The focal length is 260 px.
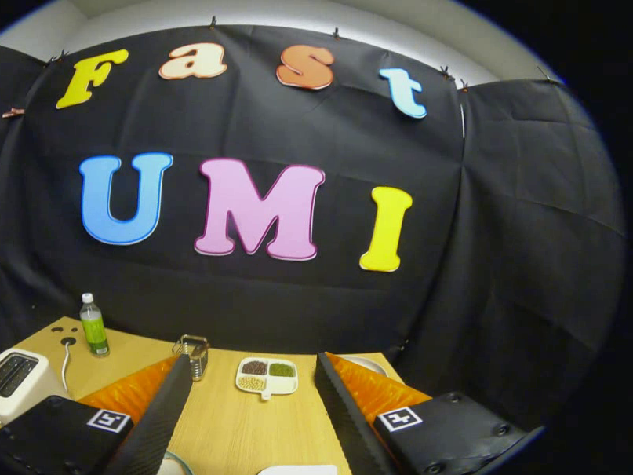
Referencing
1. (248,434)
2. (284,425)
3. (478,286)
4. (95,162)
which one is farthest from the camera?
(478,286)

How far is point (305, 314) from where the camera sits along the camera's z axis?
2.534 feet

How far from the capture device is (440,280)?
918 mm

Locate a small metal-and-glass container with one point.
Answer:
[193, 352]

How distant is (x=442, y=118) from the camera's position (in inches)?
34.02

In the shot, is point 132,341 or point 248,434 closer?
point 248,434

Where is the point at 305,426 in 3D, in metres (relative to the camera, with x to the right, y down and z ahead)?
(0.007, 0.448, 0.399)

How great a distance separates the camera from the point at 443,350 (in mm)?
838

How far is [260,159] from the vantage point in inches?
27.75

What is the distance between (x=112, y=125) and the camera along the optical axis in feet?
1.864

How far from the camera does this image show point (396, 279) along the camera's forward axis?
2.832ft

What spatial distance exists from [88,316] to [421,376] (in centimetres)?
120.4

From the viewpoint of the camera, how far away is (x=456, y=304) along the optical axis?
0.850 meters

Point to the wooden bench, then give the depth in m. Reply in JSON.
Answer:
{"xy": [228, 433], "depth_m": 0.337}

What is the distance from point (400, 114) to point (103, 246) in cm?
114.5

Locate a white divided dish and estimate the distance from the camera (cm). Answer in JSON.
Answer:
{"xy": [267, 377], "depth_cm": 54.3}

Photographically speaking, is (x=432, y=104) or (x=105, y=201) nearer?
(x=105, y=201)

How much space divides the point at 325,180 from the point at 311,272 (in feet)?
1.042

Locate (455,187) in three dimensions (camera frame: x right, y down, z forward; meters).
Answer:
(0.562, -0.231, 0.900)

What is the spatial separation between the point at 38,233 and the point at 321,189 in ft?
3.379

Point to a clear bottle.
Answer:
(93, 324)
